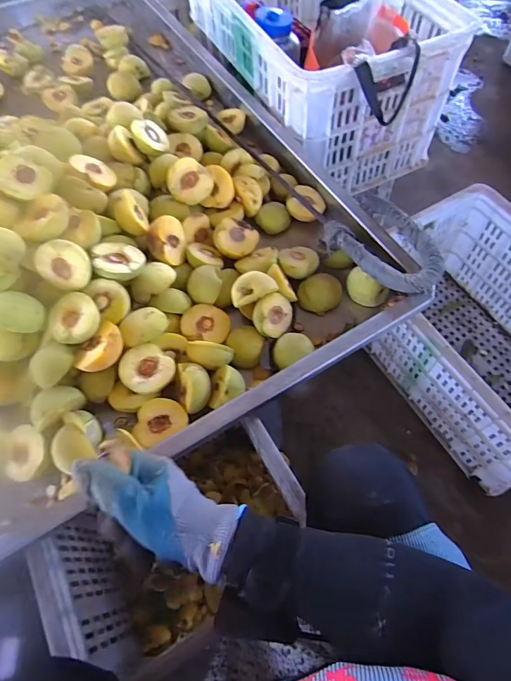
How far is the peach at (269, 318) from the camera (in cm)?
53.5
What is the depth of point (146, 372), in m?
0.466
